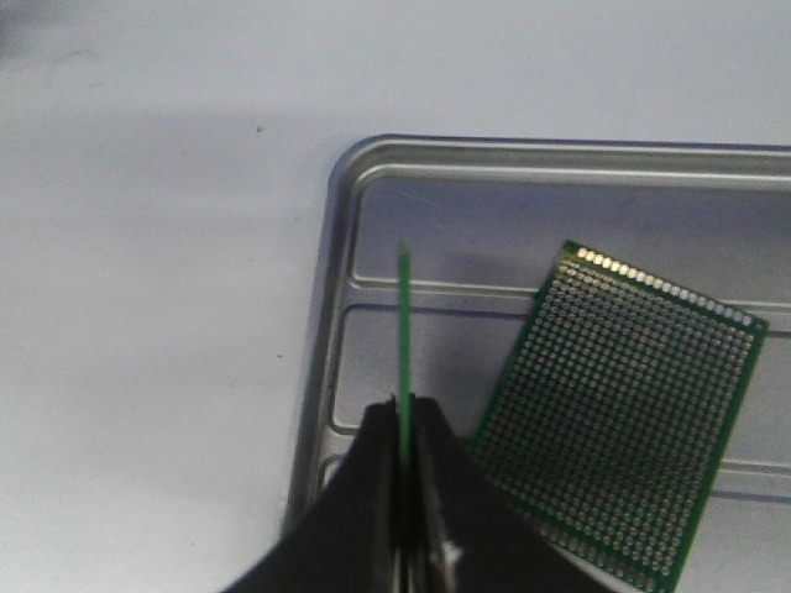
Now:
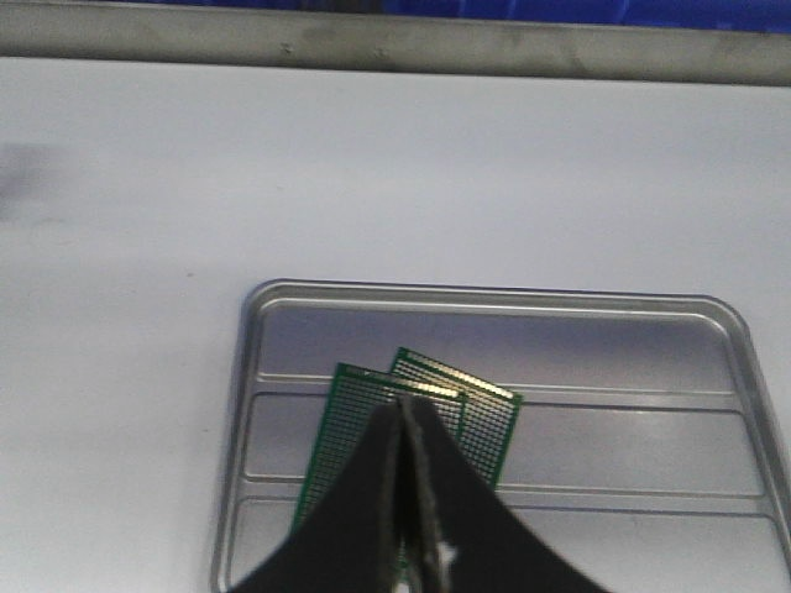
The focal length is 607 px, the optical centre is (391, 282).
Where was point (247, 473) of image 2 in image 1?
[337, 422]
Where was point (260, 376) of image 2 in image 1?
[355, 280]
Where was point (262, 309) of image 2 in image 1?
[359, 181]
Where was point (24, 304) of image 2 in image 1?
[46, 171]
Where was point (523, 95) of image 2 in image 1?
out of view
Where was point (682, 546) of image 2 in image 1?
out of view
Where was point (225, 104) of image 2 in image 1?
out of view
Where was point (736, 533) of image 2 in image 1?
out of view
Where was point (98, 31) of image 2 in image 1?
out of view
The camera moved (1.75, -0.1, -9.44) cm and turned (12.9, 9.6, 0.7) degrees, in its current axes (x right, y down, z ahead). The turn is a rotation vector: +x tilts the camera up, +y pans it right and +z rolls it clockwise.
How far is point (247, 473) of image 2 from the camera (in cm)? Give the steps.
Match in image 1: (337, 422)
Lens distortion: small
With the camera's turn undone = (337, 422) rotated by (-12.9, -9.6, -0.7) degrees = (225, 585)
Disparity in y = 585 - 473 = 112 px
Pixels from centre = 585 - 282 = 303 px
Depth = (focal length * move down - pixels from centre * move ahead) / disparity = (607 * (-0.1) - 303 * (-9.44)) / 112 = (-60.7 - (-2860.32)) / 112 = 2799.62 / 112 = 25.0 cm
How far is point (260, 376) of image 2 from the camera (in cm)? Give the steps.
Match in image 1: (355, 280)
Lens distortion: small
With the camera's turn undone = (355, 280) rotated by (-12.9, -9.6, -0.7) degrees = (249, 422)
Disparity in y = 422 - 376 = 46 px
Pixels from centre = 422 - 282 = 140 px
Depth = (focal length * move down - pixels from centre * move ahead) / disparity = (607 * (-0.1) - 140 * (-9.44)) / 46 = (-60.7 - (-1321.6)) / 46 = 1260.9 / 46 = 27.4 cm
